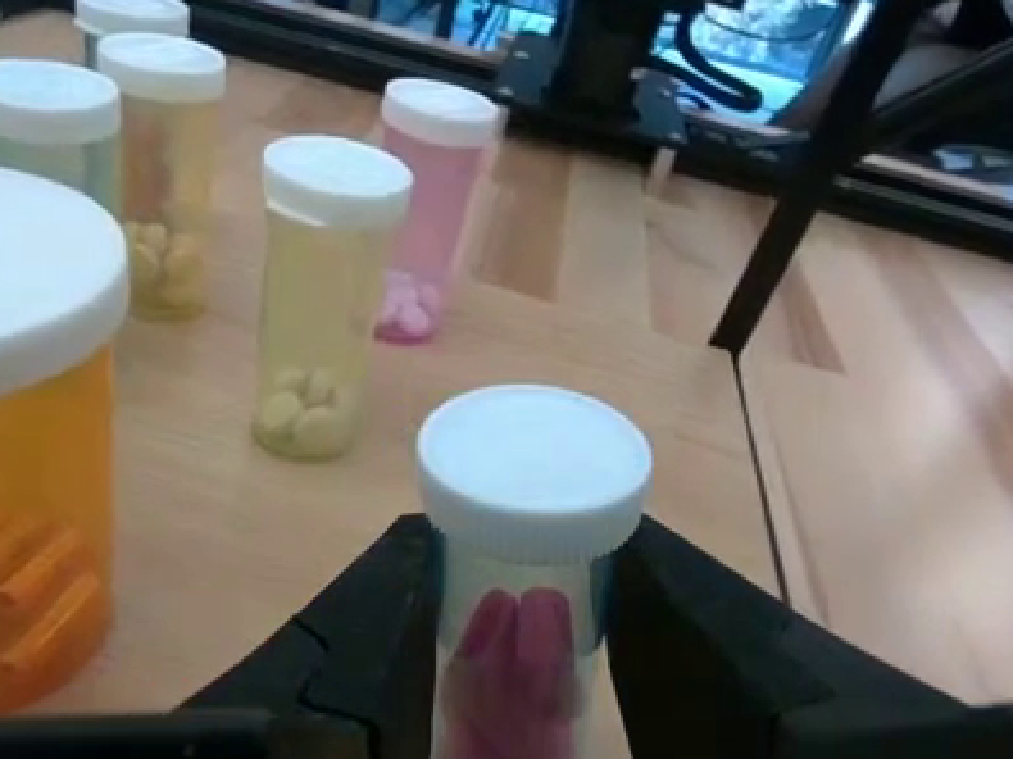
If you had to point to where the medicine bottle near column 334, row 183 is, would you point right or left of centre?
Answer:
Left.
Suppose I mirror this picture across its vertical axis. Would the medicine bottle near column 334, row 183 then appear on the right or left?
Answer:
Right.
